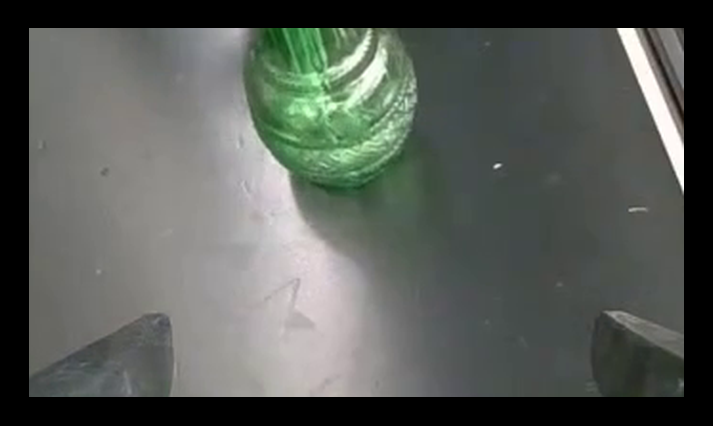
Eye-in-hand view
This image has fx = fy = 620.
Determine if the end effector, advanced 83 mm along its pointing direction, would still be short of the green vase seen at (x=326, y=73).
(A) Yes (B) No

A

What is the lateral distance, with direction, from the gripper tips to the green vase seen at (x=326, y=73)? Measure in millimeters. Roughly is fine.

left 15 mm

